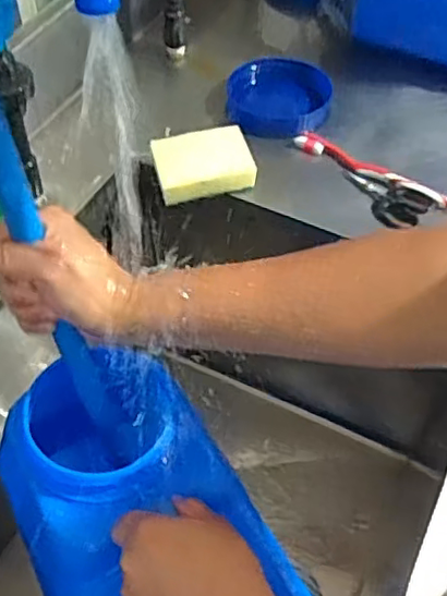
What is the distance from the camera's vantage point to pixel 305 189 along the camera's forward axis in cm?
72.5

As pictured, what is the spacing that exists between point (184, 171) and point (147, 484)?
35.9 cm

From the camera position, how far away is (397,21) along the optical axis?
2.751 feet

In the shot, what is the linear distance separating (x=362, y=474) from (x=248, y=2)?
694 millimetres

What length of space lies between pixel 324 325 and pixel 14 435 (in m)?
0.249

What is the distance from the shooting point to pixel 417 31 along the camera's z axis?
0.837m

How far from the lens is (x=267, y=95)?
2.603ft

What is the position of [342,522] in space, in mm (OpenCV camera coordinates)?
(157, 298, 837)

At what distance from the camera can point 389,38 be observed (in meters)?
0.862

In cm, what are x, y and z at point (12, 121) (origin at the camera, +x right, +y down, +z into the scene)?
(-19.4, -16.0, 61.1)

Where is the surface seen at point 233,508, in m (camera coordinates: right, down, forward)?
(0.008, 0.161, 0.482)

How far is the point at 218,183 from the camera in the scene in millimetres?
697

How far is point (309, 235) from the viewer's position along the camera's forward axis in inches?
27.47

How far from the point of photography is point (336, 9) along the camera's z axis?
879mm

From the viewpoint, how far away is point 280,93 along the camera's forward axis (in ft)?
2.611

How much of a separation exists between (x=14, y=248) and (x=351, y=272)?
200mm

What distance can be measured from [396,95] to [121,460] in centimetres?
56.1

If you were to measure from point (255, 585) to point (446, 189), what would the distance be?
523mm
